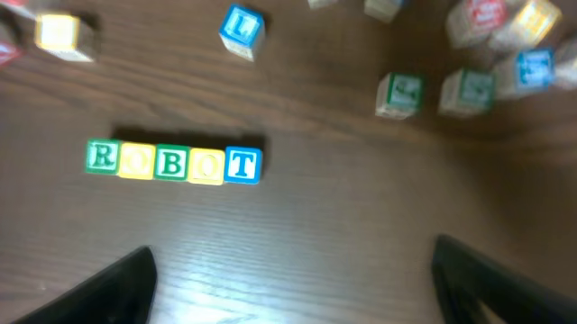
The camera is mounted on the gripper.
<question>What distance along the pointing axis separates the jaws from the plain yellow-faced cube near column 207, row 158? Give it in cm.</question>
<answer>15 cm</answer>
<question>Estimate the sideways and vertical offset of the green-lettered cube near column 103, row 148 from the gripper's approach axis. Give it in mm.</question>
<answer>158 mm to the left; 23 mm down</answer>
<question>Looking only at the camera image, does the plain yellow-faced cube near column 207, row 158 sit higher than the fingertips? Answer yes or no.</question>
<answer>yes</answer>
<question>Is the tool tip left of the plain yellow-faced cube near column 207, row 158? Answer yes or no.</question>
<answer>no</answer>
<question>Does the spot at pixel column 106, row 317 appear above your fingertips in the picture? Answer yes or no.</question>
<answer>no</answer>
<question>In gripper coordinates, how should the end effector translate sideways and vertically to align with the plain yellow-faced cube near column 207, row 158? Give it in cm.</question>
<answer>7 cm to the left; 3 cm down</answer>
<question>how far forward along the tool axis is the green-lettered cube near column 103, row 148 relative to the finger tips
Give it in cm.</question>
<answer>16 cm</answer>
